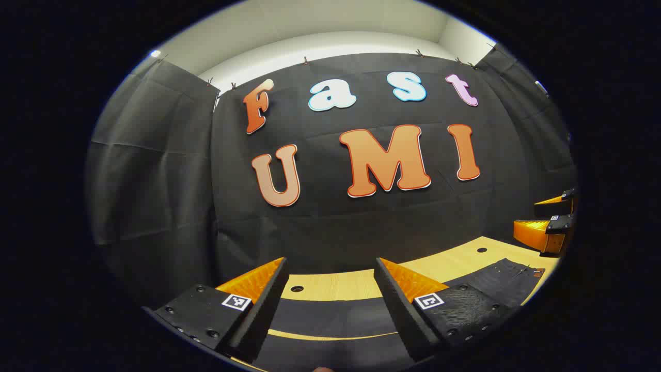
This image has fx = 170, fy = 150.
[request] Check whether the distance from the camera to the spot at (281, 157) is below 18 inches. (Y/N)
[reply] N.
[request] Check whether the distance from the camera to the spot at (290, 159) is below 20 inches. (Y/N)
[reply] N.
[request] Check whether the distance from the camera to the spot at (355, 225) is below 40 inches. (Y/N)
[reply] Y.
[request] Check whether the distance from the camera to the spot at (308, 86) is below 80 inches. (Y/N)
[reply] Y.
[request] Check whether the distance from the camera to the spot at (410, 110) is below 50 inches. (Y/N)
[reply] Y.
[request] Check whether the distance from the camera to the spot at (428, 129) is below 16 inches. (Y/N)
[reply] N.
